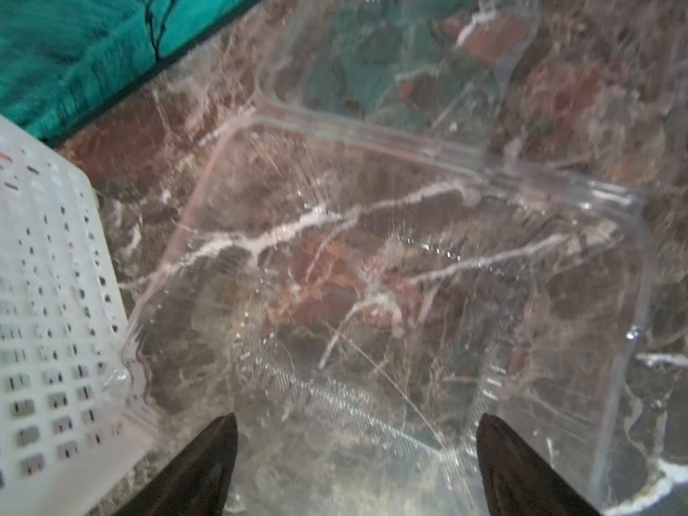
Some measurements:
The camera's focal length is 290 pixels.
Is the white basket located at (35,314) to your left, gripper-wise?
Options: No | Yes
Yes
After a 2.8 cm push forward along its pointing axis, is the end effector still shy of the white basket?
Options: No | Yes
Yes
